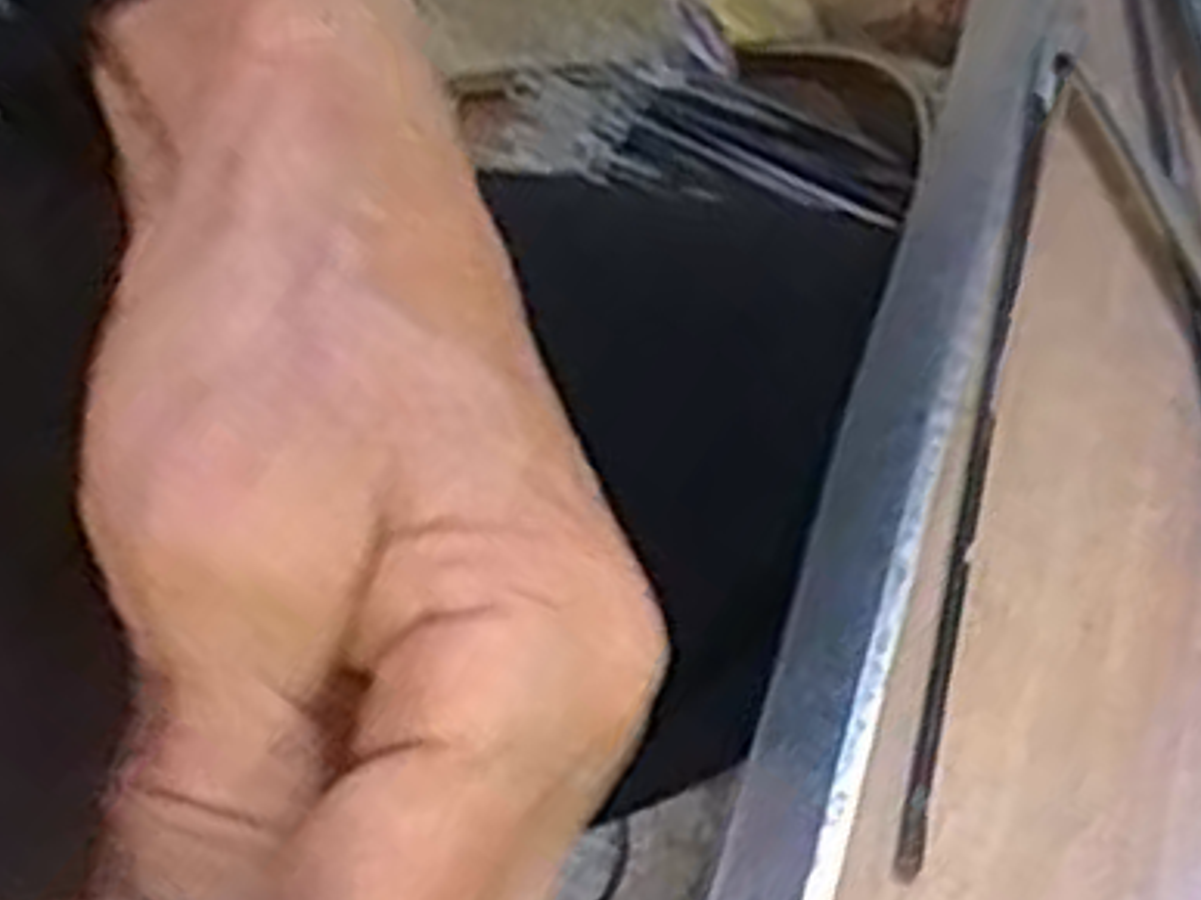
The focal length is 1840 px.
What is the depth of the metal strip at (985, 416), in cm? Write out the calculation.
Edge pixels: (1052, 62), (902, 883)
Real span ≈ 13.5 cm
Span in pixels = √((1052 - 902)² + (883 - 62)²) = 835 px
Depth = focal length × real span / span in pixels = 1840 × 13.5 / 835 = 29.7 cm
